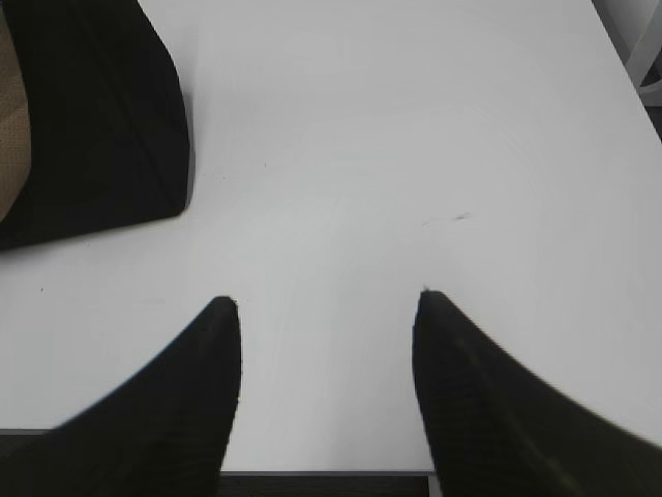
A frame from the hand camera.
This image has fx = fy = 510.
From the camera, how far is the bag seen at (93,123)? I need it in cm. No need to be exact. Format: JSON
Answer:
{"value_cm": 32}
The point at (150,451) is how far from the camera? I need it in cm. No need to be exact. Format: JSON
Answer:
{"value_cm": 6}
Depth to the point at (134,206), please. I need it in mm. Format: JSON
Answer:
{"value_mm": 379}
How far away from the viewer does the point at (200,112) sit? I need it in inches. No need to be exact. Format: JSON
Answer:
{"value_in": 18}
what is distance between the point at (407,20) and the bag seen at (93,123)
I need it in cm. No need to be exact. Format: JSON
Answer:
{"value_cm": 34}
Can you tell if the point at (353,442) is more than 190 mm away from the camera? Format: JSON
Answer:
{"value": true}
